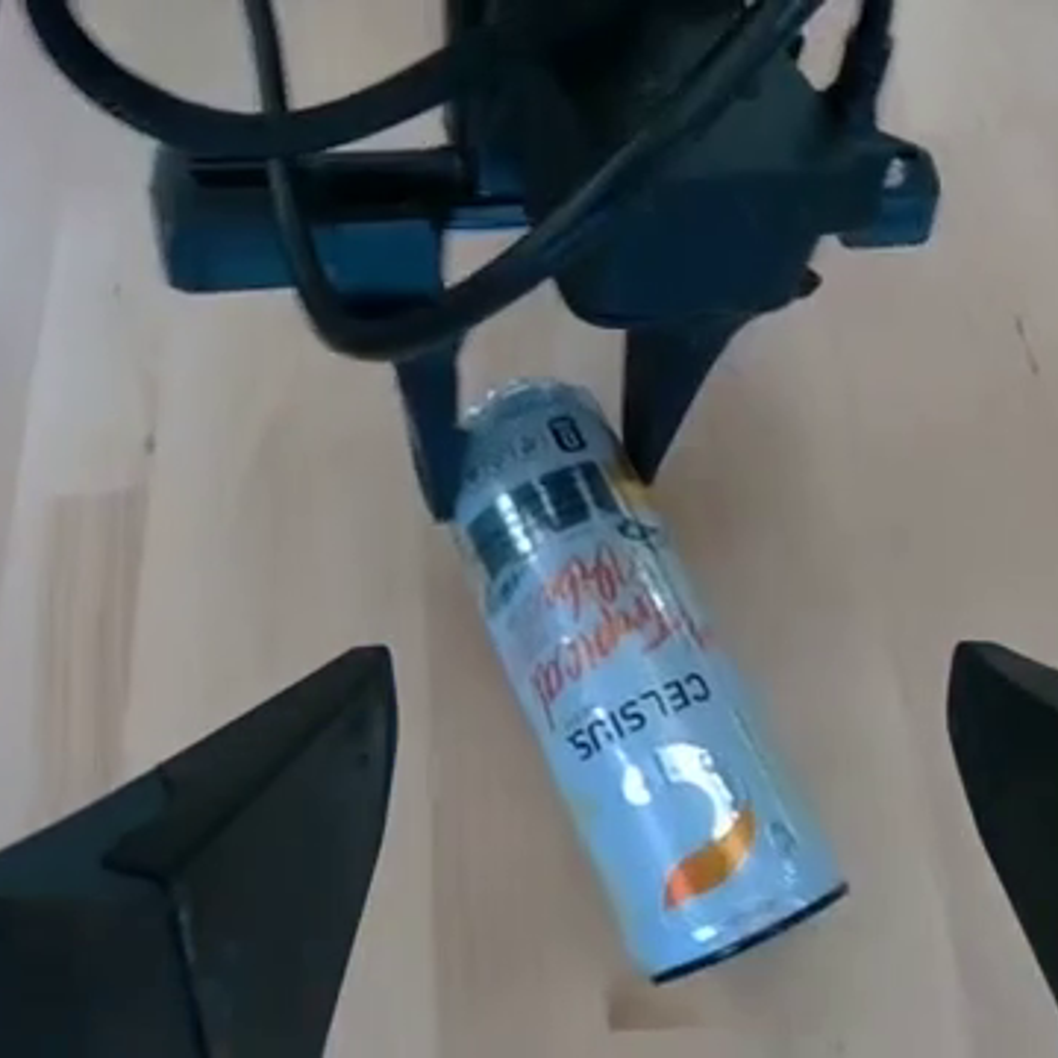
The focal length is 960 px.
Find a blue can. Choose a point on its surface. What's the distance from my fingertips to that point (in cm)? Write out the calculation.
Where the fingertips would meet: at (677, 689), depth: about 10.9 cm
Blue can: at (712, 856), depth: about 20.1 cm
Forward = object depth - fingertip depth = 20.1 - 10.9 = 9.2 cm
Right of the fingertips: about 1.6 cm
Down from the fingertips: about 5.1 cm
Total distance = sqrt(forward^2 + right^2 + down^2) = sqrt(9.2^2 + 1.6^2 + 5.1^2) = 10.6 cm
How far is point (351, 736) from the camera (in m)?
0.09
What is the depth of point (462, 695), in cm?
28.6
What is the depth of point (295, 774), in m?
0.08
